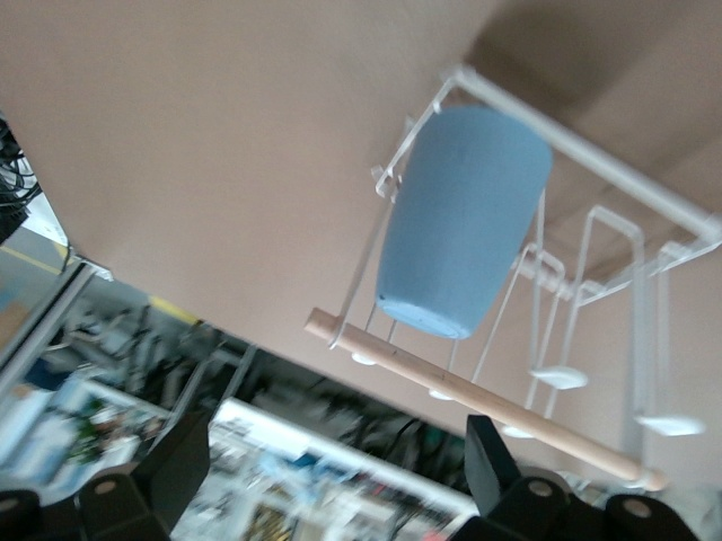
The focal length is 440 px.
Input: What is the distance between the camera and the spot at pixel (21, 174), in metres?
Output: Its depth is about 0.617 m.
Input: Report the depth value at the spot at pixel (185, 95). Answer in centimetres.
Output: 37.6 cm from the camera.
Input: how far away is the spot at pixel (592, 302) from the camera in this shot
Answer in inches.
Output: The spot at pixel (592, 302) sits about 17.0 in away.
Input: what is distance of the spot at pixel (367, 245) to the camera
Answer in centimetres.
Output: About 47.2 cm from the camera.
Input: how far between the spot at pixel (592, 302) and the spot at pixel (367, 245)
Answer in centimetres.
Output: Around 23.5 cm.
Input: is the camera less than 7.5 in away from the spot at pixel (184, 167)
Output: no
